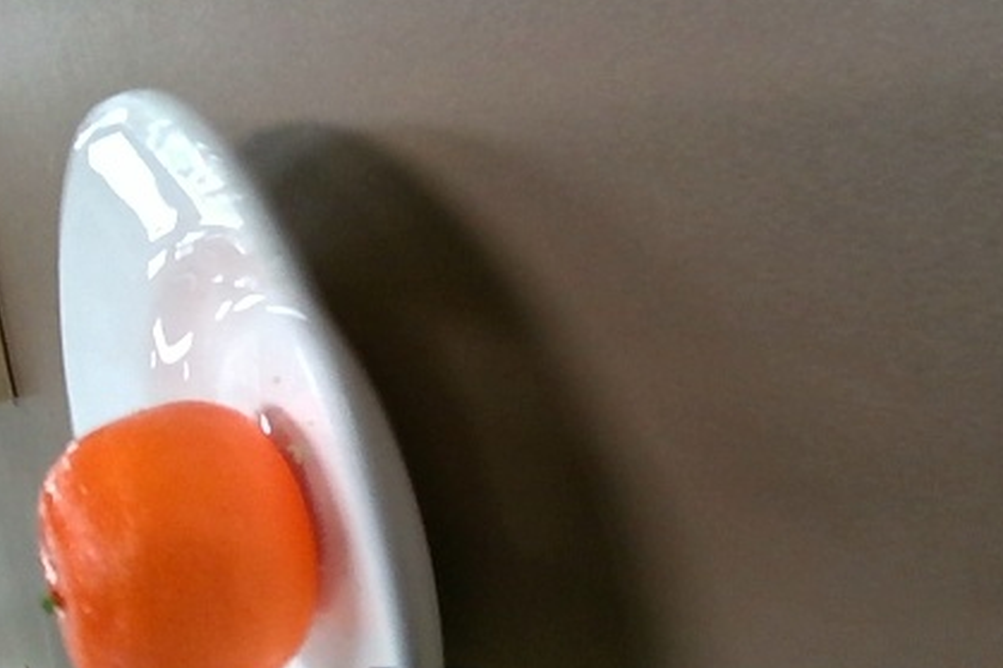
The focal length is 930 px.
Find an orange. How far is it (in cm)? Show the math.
Position in the image: (178, 544)
Opposite edges: (51, 592), (312, 521)
Size in the image = sqrt((312 - 51)^2 + (592 - 521)^2) = 270 px
Physical size: about 5.7 cm
Depth = focal length * physical size / size in the image = 930 * 5.7 / 270 = 19.6 cm
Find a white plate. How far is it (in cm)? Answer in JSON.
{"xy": [187, 302], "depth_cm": 23.4}
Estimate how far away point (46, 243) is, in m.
0.408
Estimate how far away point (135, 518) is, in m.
0.189
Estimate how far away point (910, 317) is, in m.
0.110
